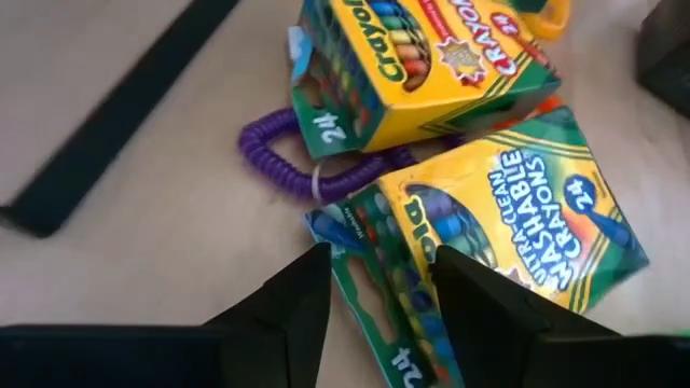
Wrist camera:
- What's the spatial distance between the spot at (x=429, y=267) and the spot at (x=83, y=91) in centimetres? Roughly is fine. Return JSON.
- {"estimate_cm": 13}
- Do you think the spot at (x=429, y=267) or the spot at (x=483, y=149) is closer to the camera? Return JSON.
- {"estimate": "spot at (x=429, y=267)"}
- Measure the spot at (x=578, y=304) to the spot at (x=483, y=149), straight line. [centimetres] Roughly is fine. Return JSON.
- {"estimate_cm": 6}
- What's the camera depth reading for the spot at (x=83, y=91) in centimetres? Roughly is fine. Return JSON.
- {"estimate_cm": 12}
- Report the depth value at the spot at (x=444, y=166). [centimetres] Roughly is fine. Return JSON.
- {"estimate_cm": 12}
- Is the camera more than 8.7 cm away from the spot at (x=330, y=181)? Return JSON.
- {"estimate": true}
